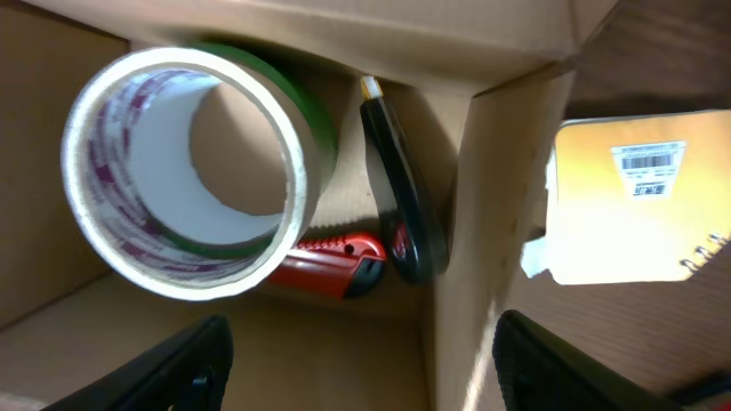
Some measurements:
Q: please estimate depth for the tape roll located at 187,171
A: Its depth is about 19.8cm.
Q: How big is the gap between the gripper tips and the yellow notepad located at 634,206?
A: Something like 15.4cm.
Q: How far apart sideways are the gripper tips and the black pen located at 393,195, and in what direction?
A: That's 1.3cm to the right.
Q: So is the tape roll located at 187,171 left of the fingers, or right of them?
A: I'm going with left.
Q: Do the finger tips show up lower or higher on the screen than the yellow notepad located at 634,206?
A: The finger tips are lower in the photo.
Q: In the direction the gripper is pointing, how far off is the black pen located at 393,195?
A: About 7.8cm.
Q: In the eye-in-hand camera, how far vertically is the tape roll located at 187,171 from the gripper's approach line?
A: Looks like 0.4cm up.
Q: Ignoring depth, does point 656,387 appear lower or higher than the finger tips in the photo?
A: Point 656,387 is lower in the photo.
